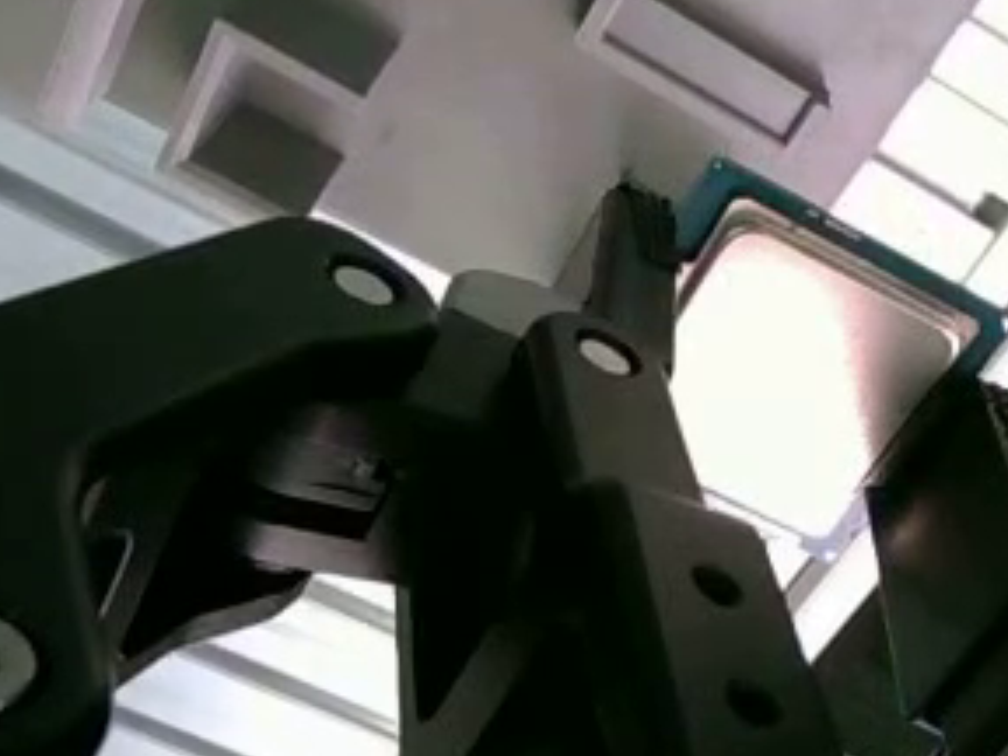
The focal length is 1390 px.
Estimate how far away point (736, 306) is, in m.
0.15
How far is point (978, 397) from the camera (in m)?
0.15
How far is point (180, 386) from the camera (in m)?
0.09
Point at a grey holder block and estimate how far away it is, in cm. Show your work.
Pixel: (645, 36)
Edge pixels: (590, 7), (797, 130)
Size in the image = √((797 − 590)² + (130 − 7)²) = 241 px
Physical size ≈ 5.4 cm
Depth = focal length × physical size / size in the image = 1390 × 5.4 / 241 = 31.1 cm
